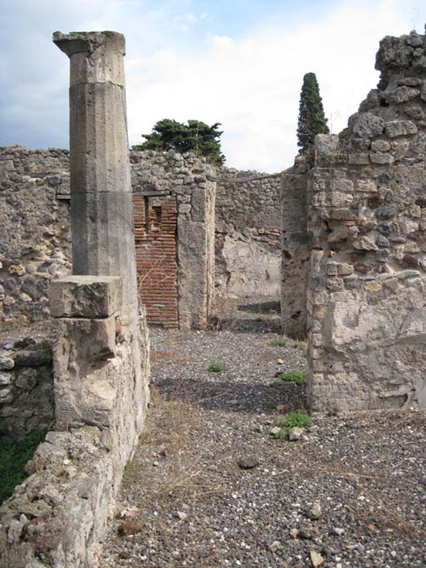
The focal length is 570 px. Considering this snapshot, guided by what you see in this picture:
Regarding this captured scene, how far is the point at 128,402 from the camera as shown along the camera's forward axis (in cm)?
466

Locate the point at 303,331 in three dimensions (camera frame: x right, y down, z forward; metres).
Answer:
(1.56, 0.82, 9.77)

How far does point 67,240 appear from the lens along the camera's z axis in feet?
33.6

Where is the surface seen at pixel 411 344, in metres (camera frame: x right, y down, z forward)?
(1.88, 0.58, 5.39)

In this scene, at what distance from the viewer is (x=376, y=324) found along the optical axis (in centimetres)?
539

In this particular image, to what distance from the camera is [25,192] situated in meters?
10.0

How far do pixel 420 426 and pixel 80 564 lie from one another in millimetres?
3291

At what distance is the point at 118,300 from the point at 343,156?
2.55m

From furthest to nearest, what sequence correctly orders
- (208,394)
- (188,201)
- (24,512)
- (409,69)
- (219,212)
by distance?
(219,212), (188,201), (208,394), (409,69), (24,512)

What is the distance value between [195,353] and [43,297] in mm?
3307

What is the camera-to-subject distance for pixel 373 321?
539 centimetres

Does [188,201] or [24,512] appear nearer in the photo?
[24,512]

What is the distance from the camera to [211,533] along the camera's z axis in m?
3.61

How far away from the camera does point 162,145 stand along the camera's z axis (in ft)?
69.7

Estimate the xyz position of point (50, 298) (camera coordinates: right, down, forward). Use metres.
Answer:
(-1.15, 0.10, 4.01)

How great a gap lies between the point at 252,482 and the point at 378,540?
3.53ft

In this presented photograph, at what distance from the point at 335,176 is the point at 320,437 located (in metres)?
2.40

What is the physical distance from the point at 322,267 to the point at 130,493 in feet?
8.93

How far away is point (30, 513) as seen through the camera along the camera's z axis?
3020 mm

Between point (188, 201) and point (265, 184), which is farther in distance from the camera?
point (265, 184)

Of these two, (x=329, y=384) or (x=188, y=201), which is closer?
(x=329, y=384)

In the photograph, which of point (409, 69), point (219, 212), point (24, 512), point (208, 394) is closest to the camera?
point (24, 512)

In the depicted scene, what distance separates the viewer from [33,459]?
354cm
